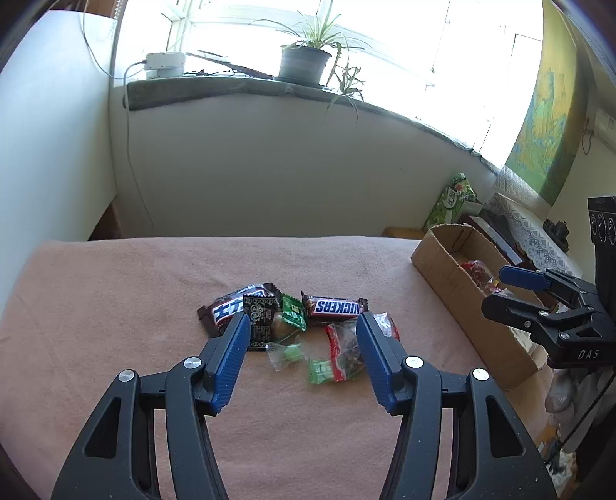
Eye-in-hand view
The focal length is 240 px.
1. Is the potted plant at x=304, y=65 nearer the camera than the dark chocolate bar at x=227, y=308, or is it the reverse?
The dark chocolate bar.
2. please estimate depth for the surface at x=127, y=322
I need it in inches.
6.8 inches.
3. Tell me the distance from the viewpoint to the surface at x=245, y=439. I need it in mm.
132 millimeters.
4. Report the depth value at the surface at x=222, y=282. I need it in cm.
23.9 centimeters.
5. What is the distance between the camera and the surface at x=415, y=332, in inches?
9.5 inches.
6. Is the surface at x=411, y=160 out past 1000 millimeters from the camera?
No.
